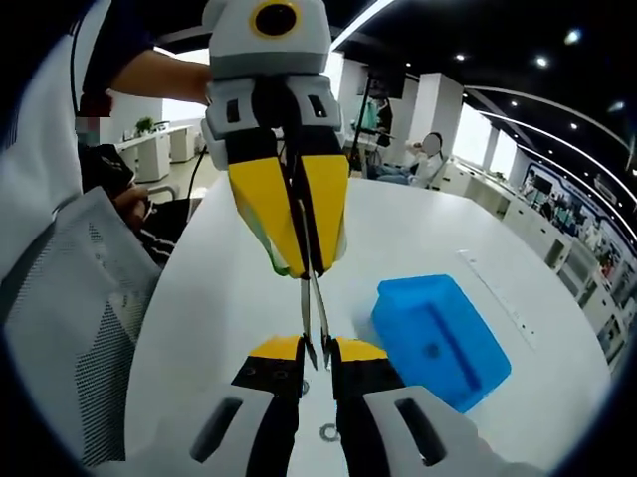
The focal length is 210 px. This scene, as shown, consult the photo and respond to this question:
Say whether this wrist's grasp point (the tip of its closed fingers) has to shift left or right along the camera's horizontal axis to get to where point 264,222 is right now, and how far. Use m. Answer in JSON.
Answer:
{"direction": "left", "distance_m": 0.024}

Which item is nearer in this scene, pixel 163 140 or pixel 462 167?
pixel 163 140

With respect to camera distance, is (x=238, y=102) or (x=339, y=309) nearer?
(x=238, y=102)

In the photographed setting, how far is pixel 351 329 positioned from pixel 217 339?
151 millimetres

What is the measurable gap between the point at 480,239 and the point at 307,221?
635mm

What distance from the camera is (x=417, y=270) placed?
33.7cm

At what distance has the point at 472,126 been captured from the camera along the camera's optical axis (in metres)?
3.409

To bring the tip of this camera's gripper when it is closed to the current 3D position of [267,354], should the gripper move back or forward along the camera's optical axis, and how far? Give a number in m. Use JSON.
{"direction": "back", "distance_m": 0.044}

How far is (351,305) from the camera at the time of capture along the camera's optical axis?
10.16 inches

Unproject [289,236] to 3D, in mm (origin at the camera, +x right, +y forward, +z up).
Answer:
(-11, 73, 2)

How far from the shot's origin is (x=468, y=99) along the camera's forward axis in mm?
3024

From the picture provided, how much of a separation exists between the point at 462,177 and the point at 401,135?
6.145 ft

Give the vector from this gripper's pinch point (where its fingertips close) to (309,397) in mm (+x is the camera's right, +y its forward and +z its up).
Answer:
(-14, 29, -81)

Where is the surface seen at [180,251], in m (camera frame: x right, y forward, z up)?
(-0.225, 0.284, -0.016)

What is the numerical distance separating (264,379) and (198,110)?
14.941 ft

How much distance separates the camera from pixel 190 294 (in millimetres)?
225

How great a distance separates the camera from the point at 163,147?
2.228m

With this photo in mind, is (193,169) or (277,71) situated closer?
(277,71)

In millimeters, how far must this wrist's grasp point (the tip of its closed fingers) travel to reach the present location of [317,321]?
110

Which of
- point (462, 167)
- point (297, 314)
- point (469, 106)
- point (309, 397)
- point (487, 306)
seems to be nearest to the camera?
point (309, 397)

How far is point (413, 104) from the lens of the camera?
131.82 inches

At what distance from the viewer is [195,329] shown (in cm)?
18.9

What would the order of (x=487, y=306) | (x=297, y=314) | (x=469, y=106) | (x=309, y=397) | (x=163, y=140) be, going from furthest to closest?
(x=469, y=106) > (x=163, y=140) > (x=487, y=306) > (x=297, y=314) > (x=309, y=397)

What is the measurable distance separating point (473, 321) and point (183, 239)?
454 mm

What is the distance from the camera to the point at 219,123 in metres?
0.083

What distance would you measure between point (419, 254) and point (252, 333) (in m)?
0.330

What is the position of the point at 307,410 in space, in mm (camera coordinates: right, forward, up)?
(-12, 142, -151)
